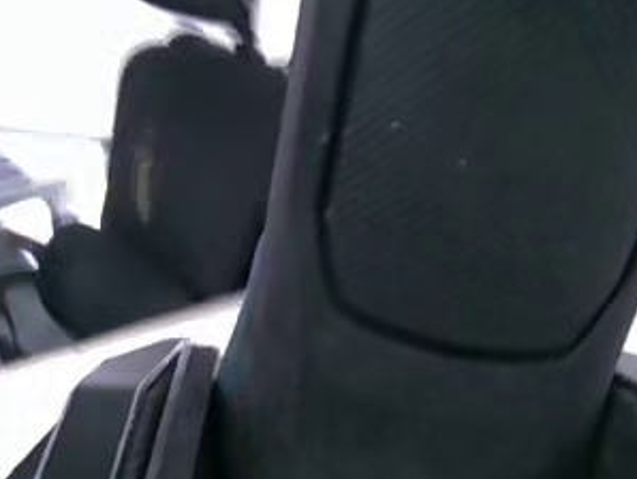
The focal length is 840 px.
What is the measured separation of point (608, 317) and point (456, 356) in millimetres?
13

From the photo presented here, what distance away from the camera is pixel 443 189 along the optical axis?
64mm

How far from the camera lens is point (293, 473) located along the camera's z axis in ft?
0.241

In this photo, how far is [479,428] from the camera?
0.071m

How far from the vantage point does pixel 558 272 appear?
0.067 m

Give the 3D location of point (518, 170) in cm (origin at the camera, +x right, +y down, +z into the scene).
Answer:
(1.5, -0.5, 6.4)

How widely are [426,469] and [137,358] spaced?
0.031 m

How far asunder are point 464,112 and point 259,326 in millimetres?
26

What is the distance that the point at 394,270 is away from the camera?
2.62 inches

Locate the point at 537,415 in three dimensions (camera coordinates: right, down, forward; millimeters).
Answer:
(19, 15, 71)

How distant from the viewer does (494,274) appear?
0.218 ft

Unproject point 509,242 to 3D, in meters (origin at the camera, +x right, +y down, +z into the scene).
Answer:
(0.015, 0.000, 0.066)

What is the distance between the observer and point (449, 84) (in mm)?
62

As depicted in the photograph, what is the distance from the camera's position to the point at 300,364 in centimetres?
7.1

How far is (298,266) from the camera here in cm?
6.9
